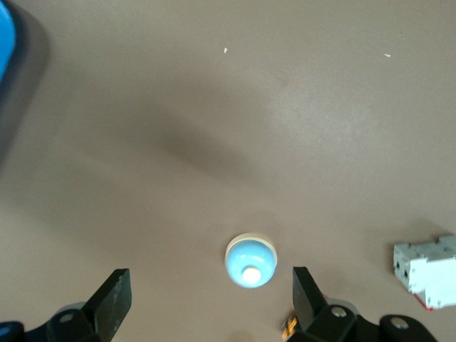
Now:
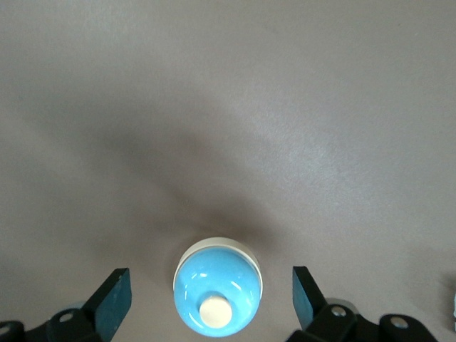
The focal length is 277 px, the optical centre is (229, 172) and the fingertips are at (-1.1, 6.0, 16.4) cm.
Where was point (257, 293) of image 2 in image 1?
[273, 262]
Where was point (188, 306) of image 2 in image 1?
[236, 273]
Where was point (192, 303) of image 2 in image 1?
[238, 272]
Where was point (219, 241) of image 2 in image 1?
[249, 235]
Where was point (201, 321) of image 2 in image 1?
[244, 281]
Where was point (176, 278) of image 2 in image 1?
[227, 259]
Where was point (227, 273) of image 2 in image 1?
[255, 254]
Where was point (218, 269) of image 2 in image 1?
[250, 252]
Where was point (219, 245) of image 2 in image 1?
[249, 238]
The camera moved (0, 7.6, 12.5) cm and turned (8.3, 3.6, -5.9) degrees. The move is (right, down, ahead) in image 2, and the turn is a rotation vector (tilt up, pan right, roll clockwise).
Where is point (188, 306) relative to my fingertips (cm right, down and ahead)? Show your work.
In image 1: (236, 273)
Lens distortion: small
Without the rotation = (236, 273) rotated by (-8.3, -3.6, 5.9) degrees = (205, 321)
Shift in x = 205 - 188 = 17 px
Pixels from centre = 205 - 229 = -24 px
Depth = (focal length × move right - pixels from centre × move ahead) / shift = (277 × 0 - (-24) × 12.5) / 17 = (0 - (-300)) / 17 = 300 / 17 = 17.6 cm
Right of the camera = (x - centre x) × depth / focal length = (188 - 229) × 17.6 / 277 = -2.6 cm
Down from the camera = (y - centre y) × depth / focal length = (306 - 172) × 17.6 / 277 = 8.5 cm
From the fingertips = (right, down, depth) - fingertips = (-2.6, 8.5, 17.6) - (-1.1, 6.0, 16.4) = (-1.5, 2.5, 1.2) cm
Between the fingers? no
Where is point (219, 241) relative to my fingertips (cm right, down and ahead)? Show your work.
In image 1: (249, 235)
Lens distortion: small
Without the rotation = (249, 235) rotated by (-8.3, -3.6, 5.9) degrees = (223, 280)
Shift in y = 280 - 241 = 39 px
Pixels from centre = 280 - 172 = 108 px
Depth = (focal length × move down - pixels from centre × move ahead) / shift = (277 × 7.6 - 108 × 12.5) / 39 = (2105.2 - 1350) / 39 = 755.2 / 39 = 19.4 cm
Right of the camera = (x - centre x) × depth / focal length = (219 - 229) × 19.4 / 277 = -0.7 cm
Down from the camera = (y - centre y) × depth / focal length = (241 - 172) × 19.4 / 277 = 4.8 cm
From the fingertips = (right, down, depth) - fingertips = (-0.7, 4.8, 19.4) - (-1.1, 6.0, 16.4) = (0.4, -1.2, 3.0) cm
Between the fingers? no
